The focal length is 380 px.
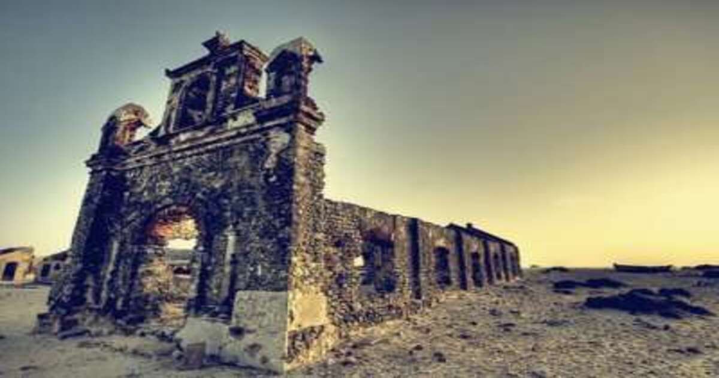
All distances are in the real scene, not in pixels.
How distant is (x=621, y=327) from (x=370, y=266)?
586cm

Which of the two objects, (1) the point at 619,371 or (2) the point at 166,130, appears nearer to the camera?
(1) the point at 619,371

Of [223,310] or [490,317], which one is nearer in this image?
[223,310]

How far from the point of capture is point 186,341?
22.1 ft

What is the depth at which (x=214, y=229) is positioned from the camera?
7.38 meters

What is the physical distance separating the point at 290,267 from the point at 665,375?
5.72 meters

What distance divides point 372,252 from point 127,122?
775 centimetres

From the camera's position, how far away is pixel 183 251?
19062 mm

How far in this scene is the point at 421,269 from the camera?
1103 cm

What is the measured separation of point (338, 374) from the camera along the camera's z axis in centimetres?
564

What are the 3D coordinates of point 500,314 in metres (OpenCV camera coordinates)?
(3.88, 3.45, 10.41)

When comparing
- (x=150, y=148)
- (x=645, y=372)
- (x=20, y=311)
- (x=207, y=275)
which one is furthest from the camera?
(x=20, y=311)

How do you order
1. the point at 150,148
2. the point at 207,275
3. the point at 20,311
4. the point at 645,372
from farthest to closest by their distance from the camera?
the point at 20,311 > the point at 150,148 > the point at 207,275 > the point at 645,372

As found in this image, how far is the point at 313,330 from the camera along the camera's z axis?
6.36m

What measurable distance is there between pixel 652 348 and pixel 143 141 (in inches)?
471

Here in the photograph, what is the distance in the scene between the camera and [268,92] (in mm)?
7461

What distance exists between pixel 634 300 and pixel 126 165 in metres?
14.3

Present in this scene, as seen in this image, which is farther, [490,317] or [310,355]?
[490,317]

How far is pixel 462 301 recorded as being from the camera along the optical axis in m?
12.5

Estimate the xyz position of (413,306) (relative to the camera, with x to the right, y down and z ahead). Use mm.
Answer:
(1484, 3207, 10305)

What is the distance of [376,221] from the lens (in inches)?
376

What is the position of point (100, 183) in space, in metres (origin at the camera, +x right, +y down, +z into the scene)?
(-6.77, -0.15, 9.86)

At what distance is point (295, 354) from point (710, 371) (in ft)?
20.2
